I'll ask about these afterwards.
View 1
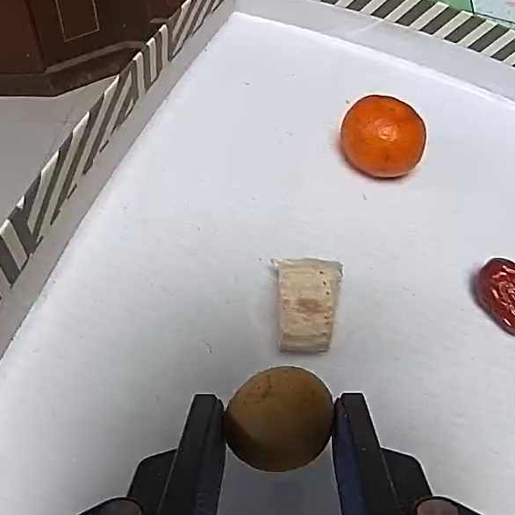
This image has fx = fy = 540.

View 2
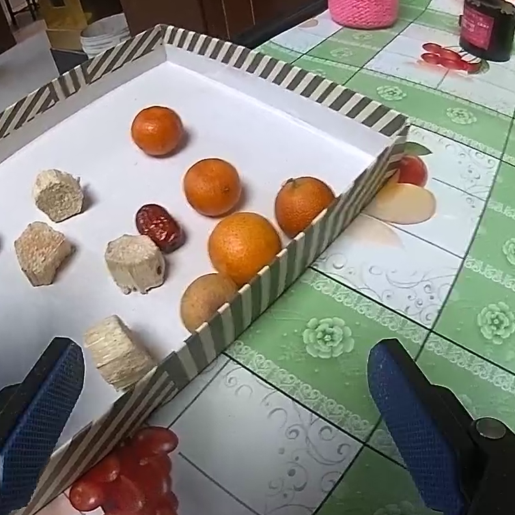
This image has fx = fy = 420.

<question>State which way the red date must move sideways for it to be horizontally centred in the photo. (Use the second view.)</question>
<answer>Right</answer>
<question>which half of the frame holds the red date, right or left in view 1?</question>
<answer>Right</answer>
